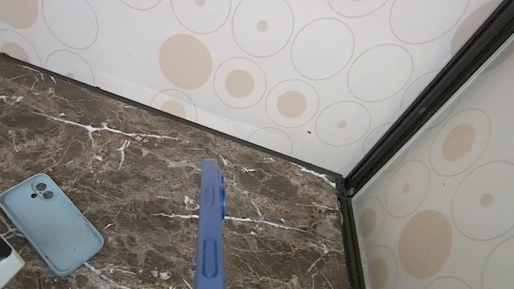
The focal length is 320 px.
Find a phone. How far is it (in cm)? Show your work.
Position in the image: (35, 204)
Opposite edges: (18, 183), (84, 262)
Span in the image = sqrt((84 - 18)^2 + (262 - 183)^2) = 103 px
Actual span: about 15.3 cm
Distance = focal length * actual span / span in the image = 320 * 15.3 / 103 = 47.5 cm
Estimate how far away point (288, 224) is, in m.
0.58
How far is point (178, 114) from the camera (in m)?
0.69
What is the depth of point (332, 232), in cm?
59.7
